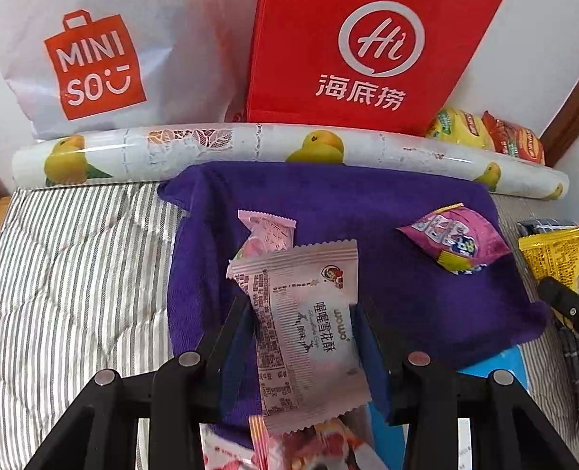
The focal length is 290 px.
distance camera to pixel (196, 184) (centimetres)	23
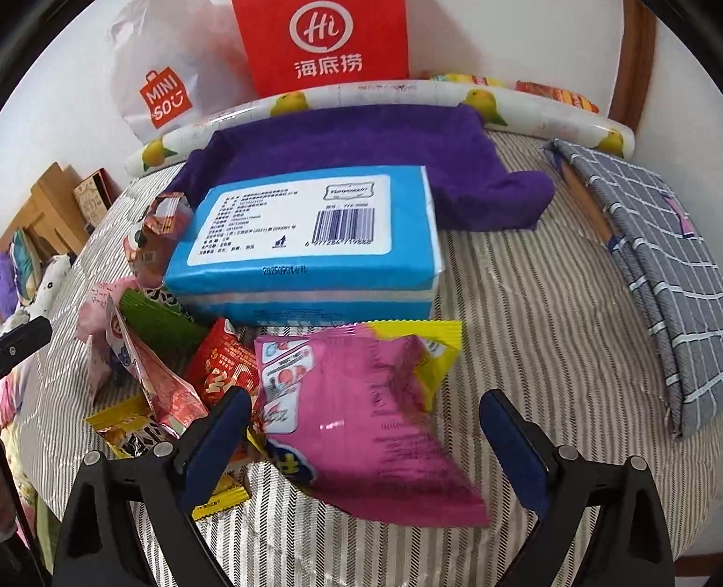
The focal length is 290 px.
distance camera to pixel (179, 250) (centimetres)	15
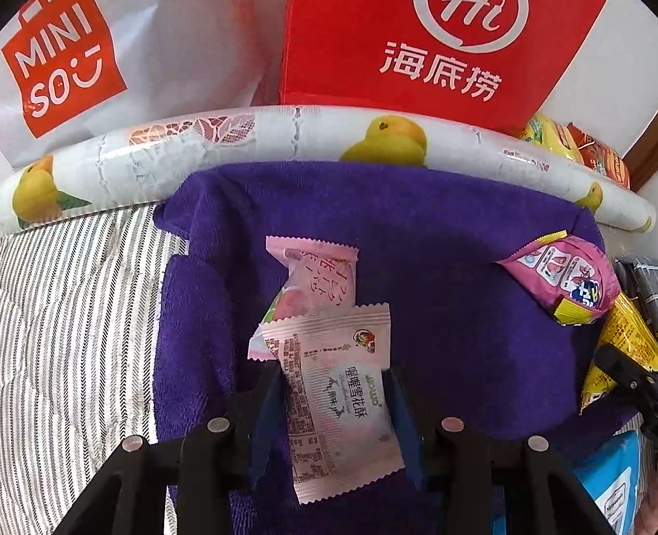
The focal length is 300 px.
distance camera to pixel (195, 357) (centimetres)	11
